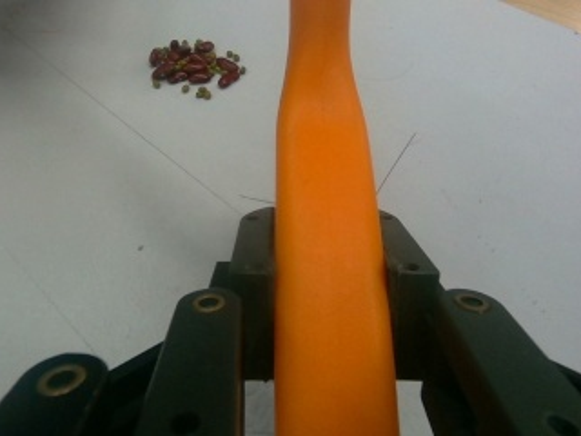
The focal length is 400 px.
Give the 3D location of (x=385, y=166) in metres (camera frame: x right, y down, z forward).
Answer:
(0.055, -0.030, 0.230)

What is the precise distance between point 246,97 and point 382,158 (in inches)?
3.79

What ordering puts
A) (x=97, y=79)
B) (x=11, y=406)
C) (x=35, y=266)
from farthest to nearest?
1. (x=97, y=79)
2. (x=35, y=266)
3. (x=11, y=406)

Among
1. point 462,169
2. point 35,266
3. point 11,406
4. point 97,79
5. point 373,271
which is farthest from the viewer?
point 97,79

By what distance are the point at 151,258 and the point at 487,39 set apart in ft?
0.953

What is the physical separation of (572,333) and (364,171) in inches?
6.15

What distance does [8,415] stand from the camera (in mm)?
50

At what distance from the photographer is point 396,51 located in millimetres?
289

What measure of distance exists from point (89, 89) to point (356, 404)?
25.8 cm

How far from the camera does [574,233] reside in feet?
0.696

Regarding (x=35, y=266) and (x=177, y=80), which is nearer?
(x=35, y=266)

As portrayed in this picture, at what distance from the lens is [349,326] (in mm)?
76

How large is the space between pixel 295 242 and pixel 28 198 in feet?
0.607

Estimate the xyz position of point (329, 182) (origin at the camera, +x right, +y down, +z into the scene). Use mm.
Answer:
(9, -8, 93)

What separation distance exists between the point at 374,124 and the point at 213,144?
0.101m

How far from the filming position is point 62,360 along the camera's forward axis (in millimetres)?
60

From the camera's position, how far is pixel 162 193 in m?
0.212

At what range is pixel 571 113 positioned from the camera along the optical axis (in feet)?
0.858

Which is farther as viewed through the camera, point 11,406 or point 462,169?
point 462,169

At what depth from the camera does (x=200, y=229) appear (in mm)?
201

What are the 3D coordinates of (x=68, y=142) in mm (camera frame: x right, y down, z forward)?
(-130, -44, 227)

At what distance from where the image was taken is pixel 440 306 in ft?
0.240

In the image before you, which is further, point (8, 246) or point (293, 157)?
point (8, 246)
